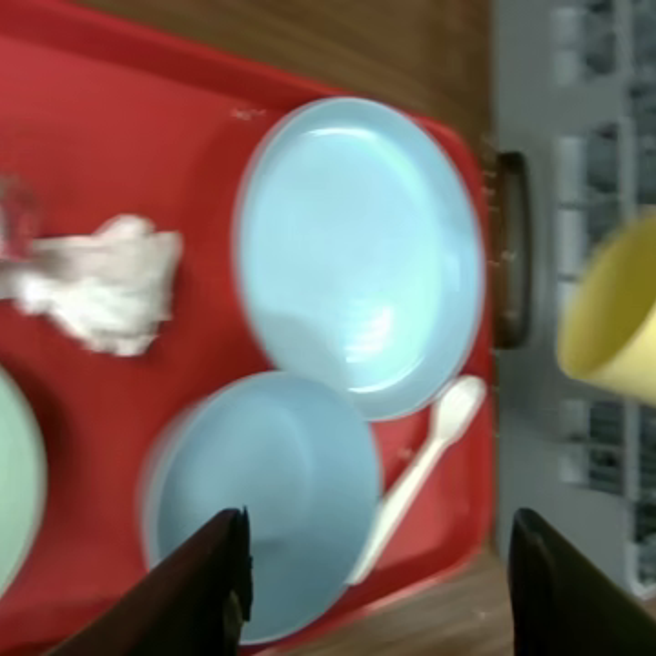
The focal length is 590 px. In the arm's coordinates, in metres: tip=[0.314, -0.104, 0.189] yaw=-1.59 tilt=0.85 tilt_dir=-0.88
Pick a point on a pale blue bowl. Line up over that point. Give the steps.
Pale blue bowl: pixel (266, 452)
Spot straight below the gripper: (70, 429)
Error right in the picture ≈ 0.095 m
Error up in the picture ≈ -0.018 m
Picture right, in the arm's axes = (cos(yaw), sin(yaw)) = (cos(-1.59), sin(-1.59)) = (-0.019, -1.000)
Picture up, in the arm's axes = (-sin(yaw), cos(yaw)) = (1.000, -0.019)
Move = error right * picture right + error up * picture up = 0.095 * (-0.019, -1.000) + (-0.018) * (1.000, -0.019) = (-0.020, -0.095) m
New position = tip + move = (0.314, -0.104) + (-0.020, -0.095) = (0.294, -0.199) m
Length of the move = sqrt((-0.020)^2 + (-0.095)^2) = 0.097 m
Already lined up (within 0.02 m)? 0.097 >= 0.02, so no
